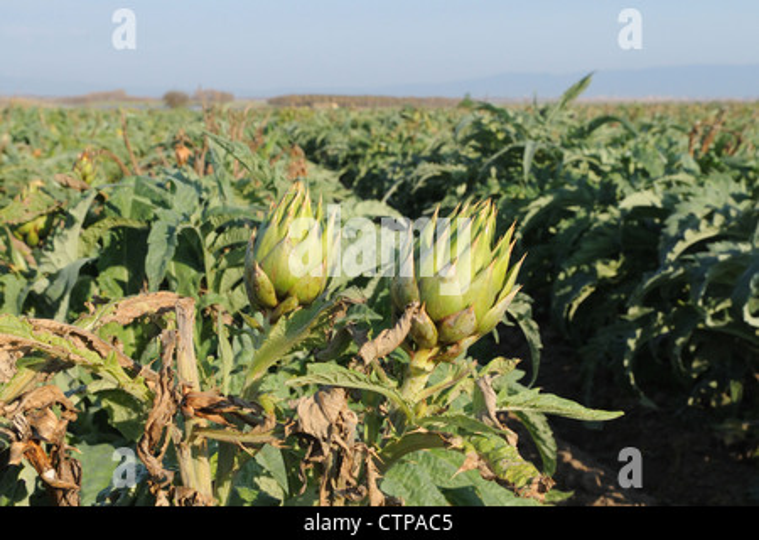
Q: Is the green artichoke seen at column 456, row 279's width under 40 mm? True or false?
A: False.
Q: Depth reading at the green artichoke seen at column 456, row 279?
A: Approx. 740 mm.
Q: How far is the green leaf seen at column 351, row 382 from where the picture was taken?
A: Approx. 727 mm.
